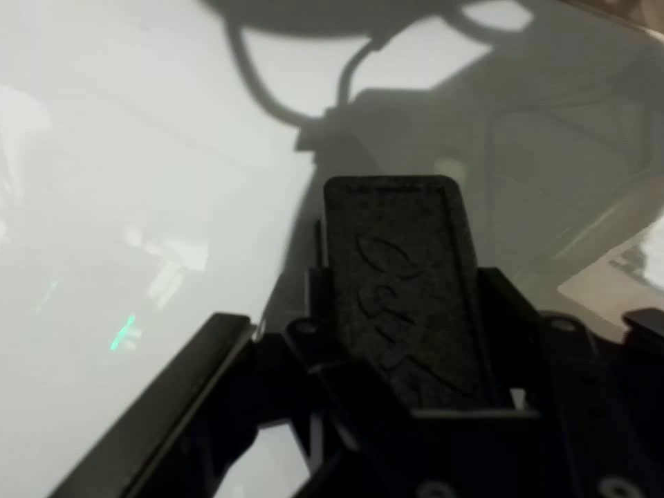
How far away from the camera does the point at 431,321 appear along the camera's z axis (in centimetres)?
15.1

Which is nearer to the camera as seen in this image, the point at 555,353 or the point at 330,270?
the point at 555,353

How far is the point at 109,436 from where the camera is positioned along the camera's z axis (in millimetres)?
86

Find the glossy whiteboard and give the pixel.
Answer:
(104, 207)

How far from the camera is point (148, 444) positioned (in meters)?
0.08

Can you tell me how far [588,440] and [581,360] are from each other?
0.095ft

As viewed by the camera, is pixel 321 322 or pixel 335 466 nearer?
pixel 335 466

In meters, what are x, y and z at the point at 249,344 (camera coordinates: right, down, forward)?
(-0.019, 0.022, 0.116)

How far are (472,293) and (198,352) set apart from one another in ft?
0.28

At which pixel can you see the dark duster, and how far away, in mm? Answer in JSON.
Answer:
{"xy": [402, 276], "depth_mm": 158}

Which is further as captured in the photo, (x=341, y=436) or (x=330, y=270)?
(x=330, y=270)

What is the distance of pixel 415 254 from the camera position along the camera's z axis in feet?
0.53

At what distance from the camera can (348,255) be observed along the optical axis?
6.35 inches

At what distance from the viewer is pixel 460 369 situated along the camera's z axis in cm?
14.4

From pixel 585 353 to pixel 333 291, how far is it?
68 mm

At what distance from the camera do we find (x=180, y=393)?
97 mm

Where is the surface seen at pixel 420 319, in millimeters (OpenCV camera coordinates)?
(26, 21, 151)

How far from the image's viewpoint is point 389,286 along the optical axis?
15.5 cm
